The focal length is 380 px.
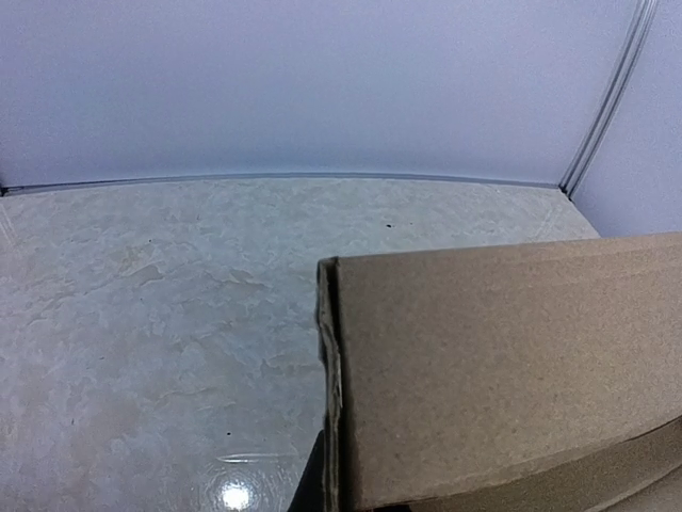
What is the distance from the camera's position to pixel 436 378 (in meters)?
0.06

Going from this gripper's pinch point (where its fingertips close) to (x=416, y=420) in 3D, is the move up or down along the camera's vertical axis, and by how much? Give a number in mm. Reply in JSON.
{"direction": "up", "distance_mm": 27}

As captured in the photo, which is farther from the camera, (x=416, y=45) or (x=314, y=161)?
(x=314, y=161)

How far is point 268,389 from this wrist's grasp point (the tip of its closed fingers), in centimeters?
25.4

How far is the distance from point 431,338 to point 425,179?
0.63 metres

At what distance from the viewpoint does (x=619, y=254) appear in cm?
7.0

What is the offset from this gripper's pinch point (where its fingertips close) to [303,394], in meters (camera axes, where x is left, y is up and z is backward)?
(0.037, -0.076, -0.237)

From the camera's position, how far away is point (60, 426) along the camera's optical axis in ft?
0.83

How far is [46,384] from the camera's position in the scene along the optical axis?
0.27 metres

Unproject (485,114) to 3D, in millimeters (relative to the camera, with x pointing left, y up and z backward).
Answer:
(-257, 255, -612)

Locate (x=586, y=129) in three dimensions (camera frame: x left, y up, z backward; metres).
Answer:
(-0.536, 0.278, -0.673)

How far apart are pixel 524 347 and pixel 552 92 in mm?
732

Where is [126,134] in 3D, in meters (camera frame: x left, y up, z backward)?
(0.333, 0.187, -0.494)

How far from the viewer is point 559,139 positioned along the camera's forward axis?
2.238ft

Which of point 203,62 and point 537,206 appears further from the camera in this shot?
point 537,206

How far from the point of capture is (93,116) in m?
0.46

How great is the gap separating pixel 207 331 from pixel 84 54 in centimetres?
42.3

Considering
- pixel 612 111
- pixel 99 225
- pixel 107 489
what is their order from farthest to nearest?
1. pixel 612 111
2. pixel 99 225
3. pixel 107 489

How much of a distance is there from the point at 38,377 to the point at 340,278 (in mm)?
383

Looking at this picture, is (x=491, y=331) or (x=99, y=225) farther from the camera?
(x=99, y=225)

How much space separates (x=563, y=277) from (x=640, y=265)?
0.079 feet

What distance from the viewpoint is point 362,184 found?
59.5cm

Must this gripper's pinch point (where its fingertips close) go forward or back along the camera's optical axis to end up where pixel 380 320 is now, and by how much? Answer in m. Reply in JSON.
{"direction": "back", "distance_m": 0.030}

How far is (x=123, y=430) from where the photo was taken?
0.881ft

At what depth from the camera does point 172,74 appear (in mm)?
452

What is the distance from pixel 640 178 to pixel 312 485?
32.26 inches

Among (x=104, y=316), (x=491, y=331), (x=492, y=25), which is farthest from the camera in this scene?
(x=492, y=25)
